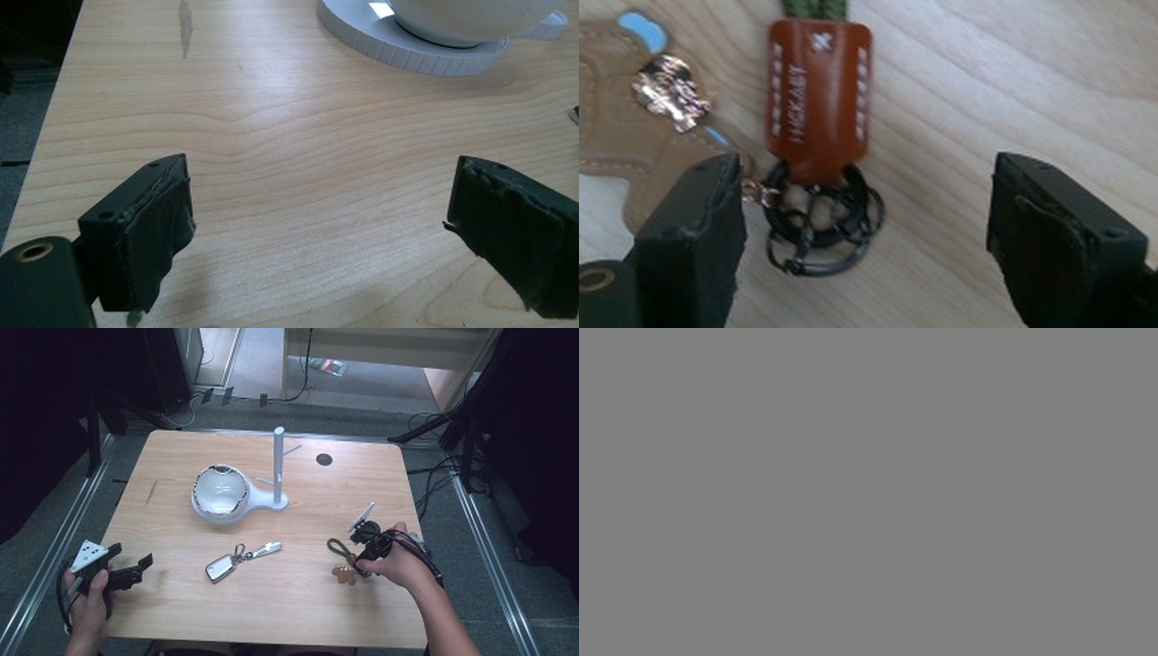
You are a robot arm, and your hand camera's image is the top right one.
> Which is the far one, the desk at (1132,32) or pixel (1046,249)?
the desk at (1132,32)
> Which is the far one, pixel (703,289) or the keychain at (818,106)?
the keychain at (818,106)
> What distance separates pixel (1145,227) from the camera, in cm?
14.7 cm
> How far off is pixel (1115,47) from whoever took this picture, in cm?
13.1 cm
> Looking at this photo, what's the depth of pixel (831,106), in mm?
112 mm
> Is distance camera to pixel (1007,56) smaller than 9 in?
yes
